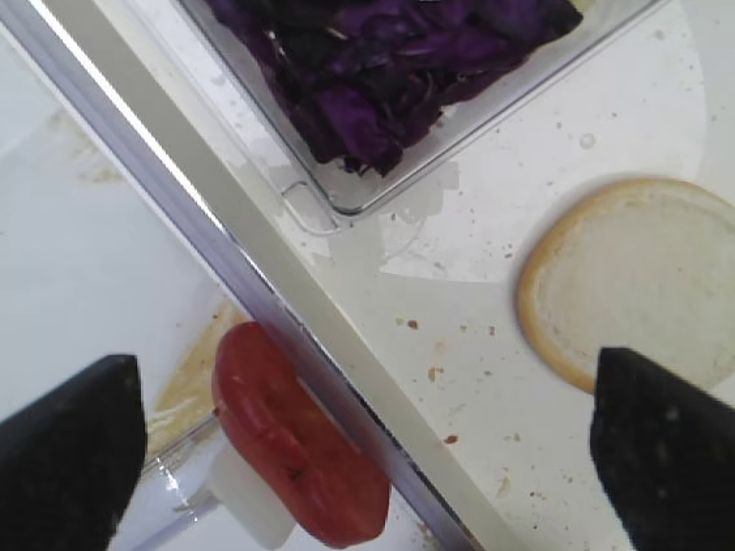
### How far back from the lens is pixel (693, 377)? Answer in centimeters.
27.3 cm

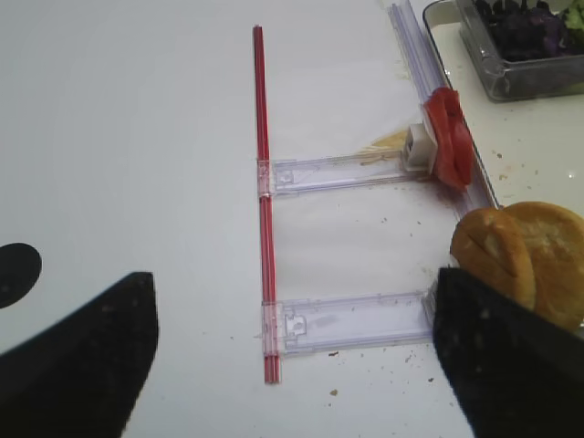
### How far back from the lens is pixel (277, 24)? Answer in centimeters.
53.8 cm

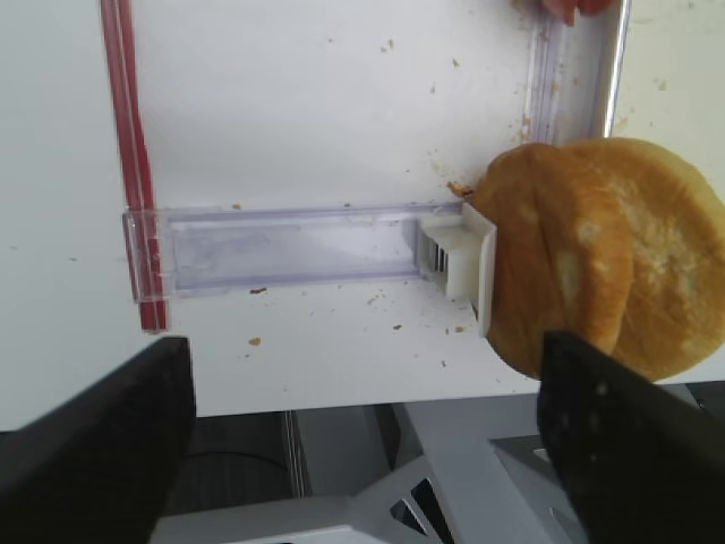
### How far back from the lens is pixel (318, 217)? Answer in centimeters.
23.9 cm

